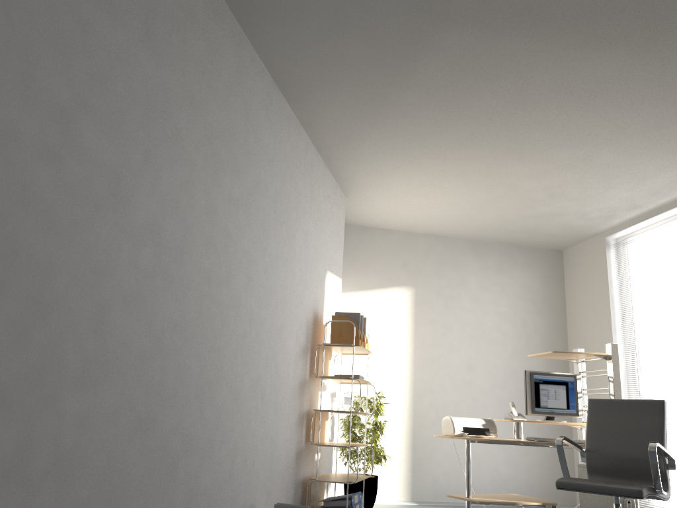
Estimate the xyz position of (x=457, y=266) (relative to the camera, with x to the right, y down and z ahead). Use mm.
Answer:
(1408, 145, 6955)

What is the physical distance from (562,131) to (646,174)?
120cm

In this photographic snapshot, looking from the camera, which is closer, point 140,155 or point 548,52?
point 140,155

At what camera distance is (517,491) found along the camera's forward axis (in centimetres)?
643

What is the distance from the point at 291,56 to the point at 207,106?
0.92 metres

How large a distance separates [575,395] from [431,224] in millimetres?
2427

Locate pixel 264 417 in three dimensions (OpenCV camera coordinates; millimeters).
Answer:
(-467, 1023, 3682)

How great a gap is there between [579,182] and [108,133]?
14.3 feet

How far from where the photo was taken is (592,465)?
3.86 metres

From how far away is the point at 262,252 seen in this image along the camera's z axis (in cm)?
370

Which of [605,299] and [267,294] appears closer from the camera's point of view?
[267,294]

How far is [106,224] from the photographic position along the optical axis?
2.18 metres

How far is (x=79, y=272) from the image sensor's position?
202cm

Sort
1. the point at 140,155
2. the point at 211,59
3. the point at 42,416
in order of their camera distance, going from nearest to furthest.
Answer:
the point at 42,416
the point at 140,155
the point at 211,59

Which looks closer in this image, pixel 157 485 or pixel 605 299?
pixel 157 485

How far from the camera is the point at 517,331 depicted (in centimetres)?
692

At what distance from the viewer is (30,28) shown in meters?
1.83

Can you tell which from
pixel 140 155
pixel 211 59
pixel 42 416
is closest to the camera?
pixel 42 416

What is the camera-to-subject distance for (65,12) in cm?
198

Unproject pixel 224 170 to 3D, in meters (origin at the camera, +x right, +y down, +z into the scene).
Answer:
(-0.62, -0.45, 3.18)

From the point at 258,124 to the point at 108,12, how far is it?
59.4 inches

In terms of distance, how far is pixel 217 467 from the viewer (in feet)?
9.95

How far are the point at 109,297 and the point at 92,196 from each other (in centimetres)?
38
